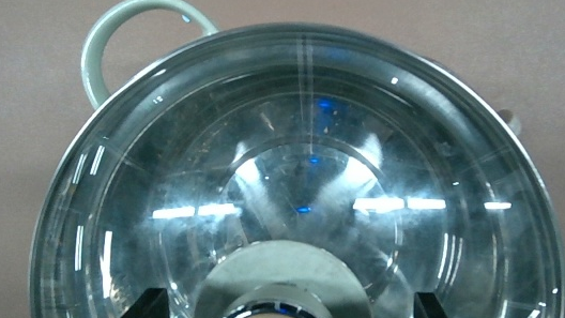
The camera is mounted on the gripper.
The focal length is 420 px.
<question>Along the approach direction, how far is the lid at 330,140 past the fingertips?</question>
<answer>4.9 centimetres.</answer>
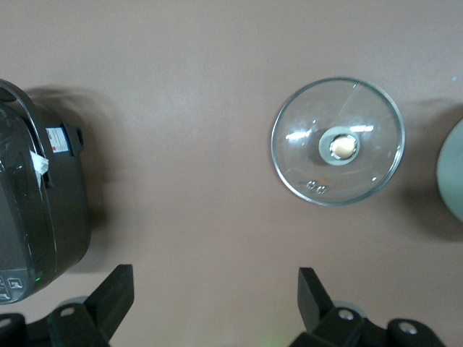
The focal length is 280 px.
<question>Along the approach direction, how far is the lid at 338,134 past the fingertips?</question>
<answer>33.0 centimetres.</answer>
